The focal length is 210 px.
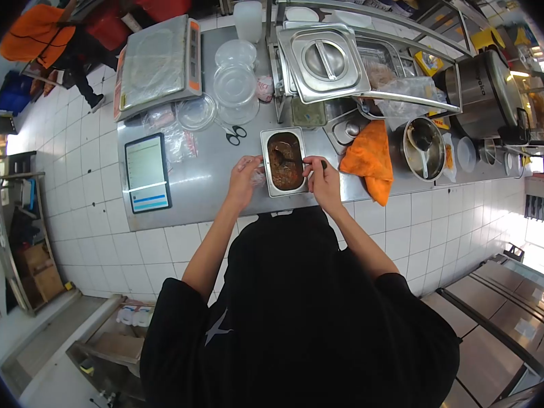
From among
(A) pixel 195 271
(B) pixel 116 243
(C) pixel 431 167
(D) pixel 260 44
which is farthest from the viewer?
(B) pixel 116 243

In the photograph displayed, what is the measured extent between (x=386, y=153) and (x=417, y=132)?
0.606 feet

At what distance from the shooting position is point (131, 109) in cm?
49.8

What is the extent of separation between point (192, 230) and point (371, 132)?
137.3 centimetres

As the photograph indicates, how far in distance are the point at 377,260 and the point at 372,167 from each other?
0.985 feet

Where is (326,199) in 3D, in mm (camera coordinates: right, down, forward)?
(122, -10, 452)

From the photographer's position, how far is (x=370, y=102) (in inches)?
19.47

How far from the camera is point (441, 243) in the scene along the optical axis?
5.525ft

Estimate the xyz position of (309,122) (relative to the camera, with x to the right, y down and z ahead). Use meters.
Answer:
(0.105, -0.235, 0.558)

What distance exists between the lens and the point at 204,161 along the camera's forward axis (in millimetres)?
618

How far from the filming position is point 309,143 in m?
0.647

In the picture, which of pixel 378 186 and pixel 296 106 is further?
pixel 378 186

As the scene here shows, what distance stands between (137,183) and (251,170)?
17.10 inches

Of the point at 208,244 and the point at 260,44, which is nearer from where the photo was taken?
the point at 208,244

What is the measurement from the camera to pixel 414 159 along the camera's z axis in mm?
667

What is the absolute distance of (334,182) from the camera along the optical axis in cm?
46.3

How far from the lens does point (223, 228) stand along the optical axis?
18.49 inches

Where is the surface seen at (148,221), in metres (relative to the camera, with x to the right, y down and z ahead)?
(-0.419, 0.059, 0.620)

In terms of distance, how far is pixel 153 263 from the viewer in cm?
154.0

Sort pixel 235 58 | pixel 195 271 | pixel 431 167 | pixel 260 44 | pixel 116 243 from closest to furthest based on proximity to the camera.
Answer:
pixel 195 271 → pixel 235 58 → pixel 260 44 → pixel 431 167 → pixel 116 243

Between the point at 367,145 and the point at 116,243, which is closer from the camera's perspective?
the point at 367,145

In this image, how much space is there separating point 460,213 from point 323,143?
7.609 ft

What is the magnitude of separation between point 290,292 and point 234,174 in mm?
1031
